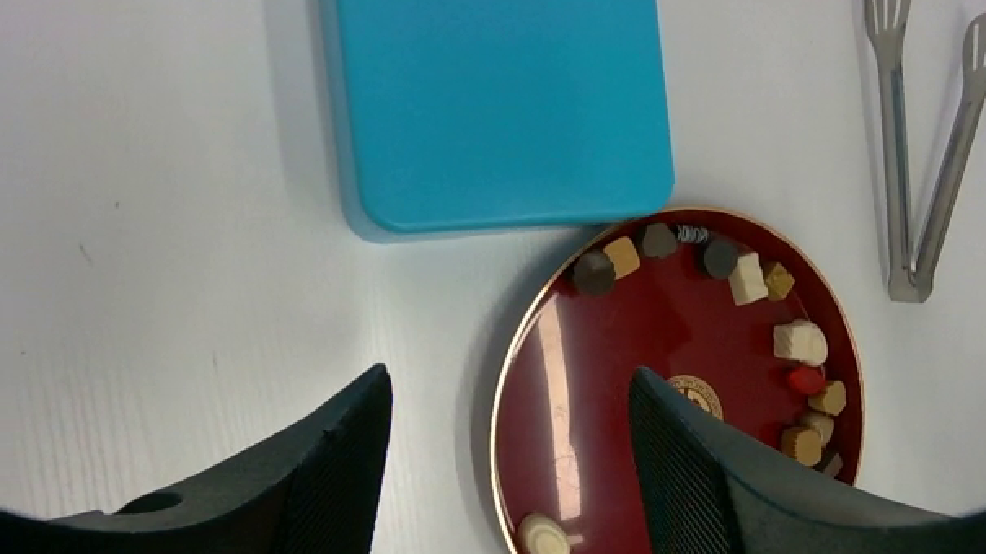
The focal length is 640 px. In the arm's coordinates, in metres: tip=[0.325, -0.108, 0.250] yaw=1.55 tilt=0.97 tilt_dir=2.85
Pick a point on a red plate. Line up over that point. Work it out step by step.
Red plate: pixel (563, 463)
Spot straight below the gripper: (364, 351)
Gap right in the image ≈ 0.125 m
Gap up in the image ≈ -0.073 m
Image right, in the arm's axes = (cos(yaw), sin(yaw)) = (cos(1.55), sin(1.55)) = (0.021, 1.000)
Image up, in the arm's axes = (-sin(yaw), cos(yaw)) = (-1.000, 0.021)
Move = gap right · image right + gap up · image up = 0.125 · (0.021, 1.000) + (-0.073) · (-1.000, 0.021) = (0.076, 0.123) m
Target = tip + move = (0.325, -0.108) + (0.076, 0.123) = (0.401, 0.015) m
Distance to move = √(0.076² + 0.123²) = 0.145 m
Lined up to begin with (within 0.02 m)? 0.145 ≥ 0.02, so no
